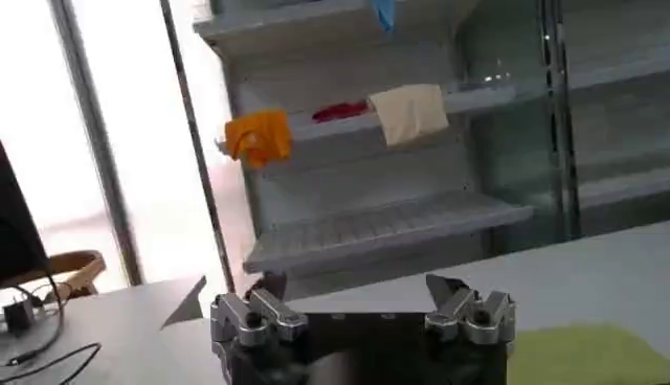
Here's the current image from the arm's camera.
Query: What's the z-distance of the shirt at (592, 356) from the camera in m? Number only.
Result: 0.31
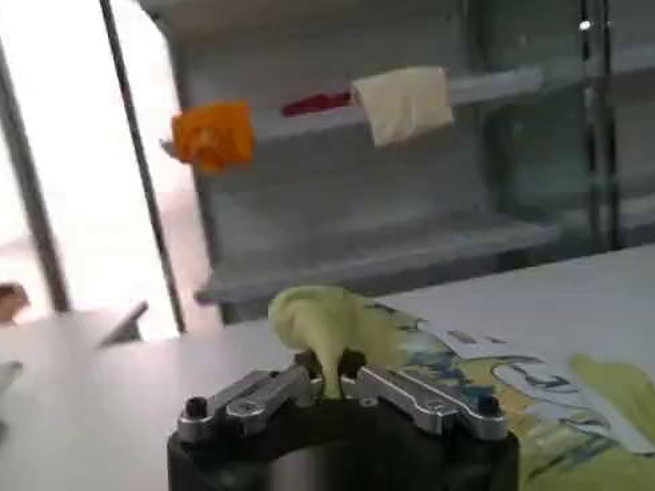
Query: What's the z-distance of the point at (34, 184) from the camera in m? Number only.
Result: 1.55
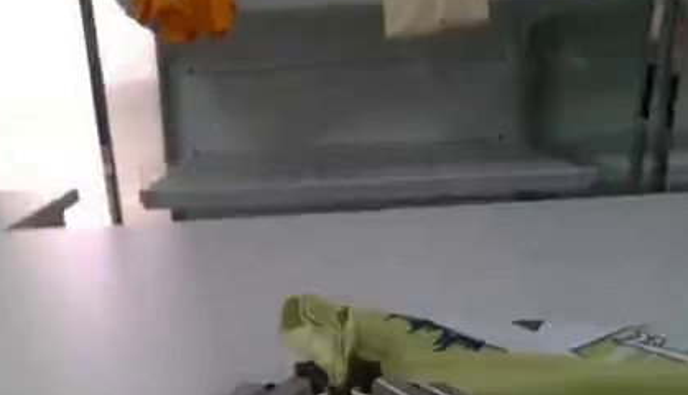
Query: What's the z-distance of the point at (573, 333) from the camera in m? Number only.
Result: 0.33
